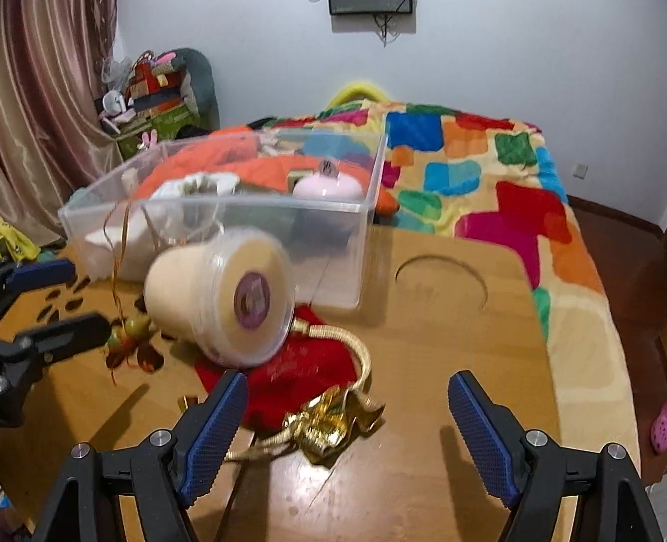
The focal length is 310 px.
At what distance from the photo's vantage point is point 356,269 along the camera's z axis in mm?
174

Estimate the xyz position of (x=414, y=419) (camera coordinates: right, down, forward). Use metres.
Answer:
(0.039, 0.071, 0.132)

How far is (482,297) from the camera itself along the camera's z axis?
199 mm

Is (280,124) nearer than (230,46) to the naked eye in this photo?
Yes

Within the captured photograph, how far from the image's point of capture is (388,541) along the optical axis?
86 millimetres

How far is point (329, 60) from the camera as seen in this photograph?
4.397ft

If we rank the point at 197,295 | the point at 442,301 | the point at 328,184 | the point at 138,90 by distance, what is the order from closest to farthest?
the point at 197,295
the point at 442,301
the point at 328,184
the point at 138,90

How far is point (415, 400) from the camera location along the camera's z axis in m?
0.141

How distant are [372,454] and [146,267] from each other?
20.4 centimetres

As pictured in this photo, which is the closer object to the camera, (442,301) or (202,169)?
(442,301)

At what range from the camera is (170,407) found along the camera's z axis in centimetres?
13.4

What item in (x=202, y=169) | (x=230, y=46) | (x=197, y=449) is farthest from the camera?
(x=230, y=46)

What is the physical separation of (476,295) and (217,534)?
211mm

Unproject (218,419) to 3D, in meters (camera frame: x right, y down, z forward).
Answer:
(-0.035, 0.044, 0.079)

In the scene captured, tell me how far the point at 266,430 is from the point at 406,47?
5.391 feet

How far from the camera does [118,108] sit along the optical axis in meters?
1.354

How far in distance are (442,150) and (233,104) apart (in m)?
1.503

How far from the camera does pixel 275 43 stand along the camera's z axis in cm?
131.1

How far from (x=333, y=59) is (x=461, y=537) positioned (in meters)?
1.745

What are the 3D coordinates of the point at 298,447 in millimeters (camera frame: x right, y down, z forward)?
(-17, 79, 122)

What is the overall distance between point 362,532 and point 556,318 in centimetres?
36.4

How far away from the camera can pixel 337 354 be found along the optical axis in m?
0.152

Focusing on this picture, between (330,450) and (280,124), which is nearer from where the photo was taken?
(330,450)
